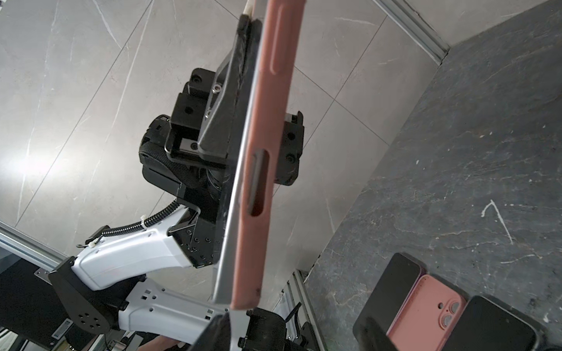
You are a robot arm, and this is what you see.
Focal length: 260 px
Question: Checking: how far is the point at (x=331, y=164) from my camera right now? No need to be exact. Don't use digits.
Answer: Twenty-nine inches

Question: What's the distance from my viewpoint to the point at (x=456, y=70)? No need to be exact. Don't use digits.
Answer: Twenty-three inches

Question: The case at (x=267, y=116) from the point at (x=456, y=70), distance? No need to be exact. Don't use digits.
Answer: Twenty-seven inches

